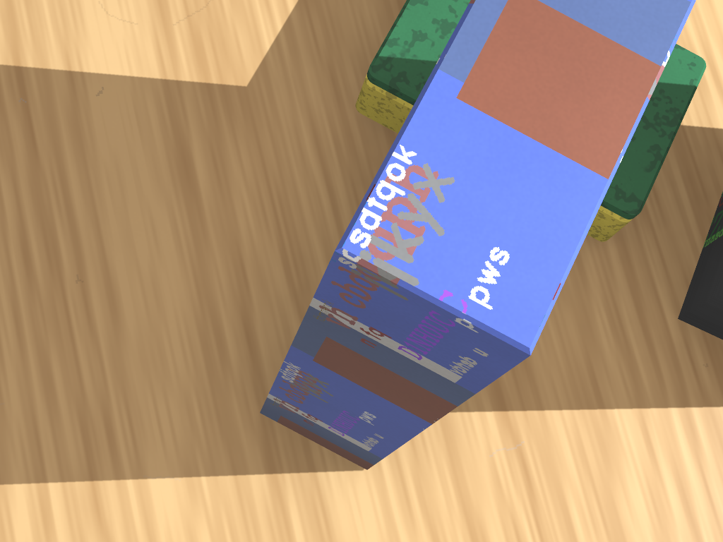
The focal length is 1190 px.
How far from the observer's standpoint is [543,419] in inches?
14.51

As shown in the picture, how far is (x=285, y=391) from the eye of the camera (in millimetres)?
310

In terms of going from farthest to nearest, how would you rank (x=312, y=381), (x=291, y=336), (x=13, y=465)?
(x=291, y=336), (x=13, y=465), (x=312, y=381)

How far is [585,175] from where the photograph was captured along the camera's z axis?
0.204 metres

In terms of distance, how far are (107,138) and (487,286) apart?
20.7 centimetres

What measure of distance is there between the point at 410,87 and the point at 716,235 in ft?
0.367

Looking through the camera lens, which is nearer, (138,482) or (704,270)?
(138,482)

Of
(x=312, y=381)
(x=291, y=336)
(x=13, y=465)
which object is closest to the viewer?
(x=312, y=381)

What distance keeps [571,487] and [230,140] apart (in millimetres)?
152

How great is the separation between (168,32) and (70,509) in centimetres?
15.4

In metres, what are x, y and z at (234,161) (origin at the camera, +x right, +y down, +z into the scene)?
(-0.040, -0.035, 0.376)

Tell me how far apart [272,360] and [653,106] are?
0.142m

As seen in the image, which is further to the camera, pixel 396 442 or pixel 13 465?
pixel 13 465

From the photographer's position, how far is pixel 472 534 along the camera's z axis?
35.6cm

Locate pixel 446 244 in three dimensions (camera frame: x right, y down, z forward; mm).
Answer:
(14, -4, 197)

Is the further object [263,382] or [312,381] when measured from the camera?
[263,382]

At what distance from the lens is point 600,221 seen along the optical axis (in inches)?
14.68

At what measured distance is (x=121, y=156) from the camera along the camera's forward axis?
0.371 m

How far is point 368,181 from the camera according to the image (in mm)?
381

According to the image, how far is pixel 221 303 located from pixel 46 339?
2.07 inches

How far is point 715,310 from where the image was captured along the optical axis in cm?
36.6

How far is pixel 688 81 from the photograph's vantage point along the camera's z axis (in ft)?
1.229

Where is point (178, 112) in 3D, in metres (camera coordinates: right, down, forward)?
(-0.058, -0.050, 0.378)
